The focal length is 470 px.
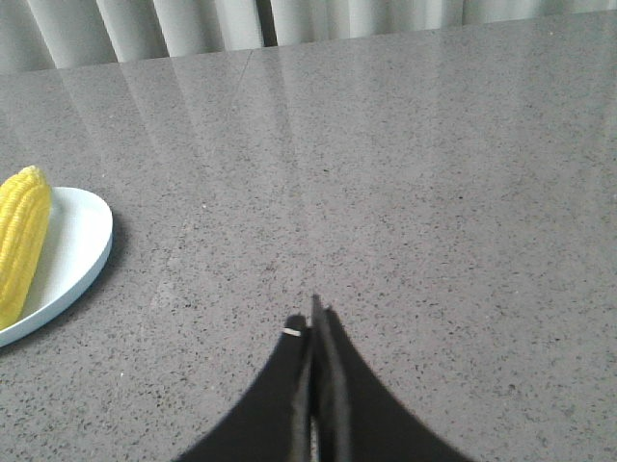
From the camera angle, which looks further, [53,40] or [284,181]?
[53,40]

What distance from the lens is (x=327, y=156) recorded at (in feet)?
1.544

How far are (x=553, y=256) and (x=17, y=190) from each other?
0.419m

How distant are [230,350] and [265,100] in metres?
0.373

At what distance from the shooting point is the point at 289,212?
1.333 feet

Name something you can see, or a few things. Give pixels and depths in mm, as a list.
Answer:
- corn (21, 243): 362 mm
- plate (78, 248): 396 mm

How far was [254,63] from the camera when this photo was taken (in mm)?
701

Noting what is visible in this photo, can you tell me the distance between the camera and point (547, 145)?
1.430 feet

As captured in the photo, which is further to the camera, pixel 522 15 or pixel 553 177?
pixel 522 15

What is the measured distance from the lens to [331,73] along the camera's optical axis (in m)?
0.633

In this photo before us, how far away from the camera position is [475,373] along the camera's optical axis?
0.881 ft

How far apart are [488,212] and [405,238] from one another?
71 millimetres

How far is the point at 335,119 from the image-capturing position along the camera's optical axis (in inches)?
20.82

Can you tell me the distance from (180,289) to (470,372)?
0.205 m

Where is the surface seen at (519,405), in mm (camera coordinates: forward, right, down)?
(252, 112, 98)

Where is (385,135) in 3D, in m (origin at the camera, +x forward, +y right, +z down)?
(0.488, 0.082, -0.087)

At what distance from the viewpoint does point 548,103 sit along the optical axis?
1.627 feet

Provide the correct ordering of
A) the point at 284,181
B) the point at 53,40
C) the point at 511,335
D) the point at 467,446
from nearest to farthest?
the point at 467,446 < the point at 511,335 < the point at 284,181 < the point at 53,40
